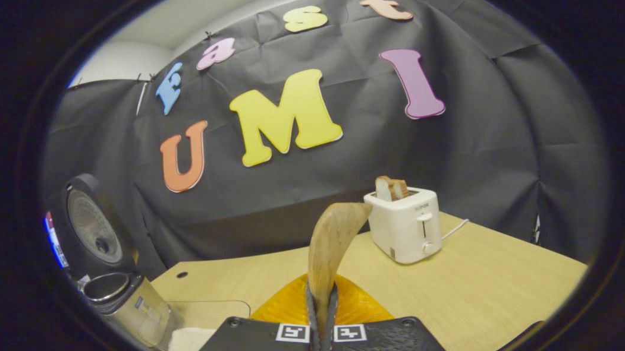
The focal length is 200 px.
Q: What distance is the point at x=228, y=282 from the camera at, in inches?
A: 17.8 inches
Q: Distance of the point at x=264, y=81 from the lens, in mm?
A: 634 millimeters
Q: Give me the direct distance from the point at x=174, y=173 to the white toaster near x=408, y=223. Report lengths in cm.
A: 94.2 centimeters
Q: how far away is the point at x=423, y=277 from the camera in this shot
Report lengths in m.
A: 0.287 meters
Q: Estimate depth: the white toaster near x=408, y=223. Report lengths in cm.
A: 35.5 centimeters
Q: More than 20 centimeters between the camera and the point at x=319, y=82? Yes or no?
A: yes
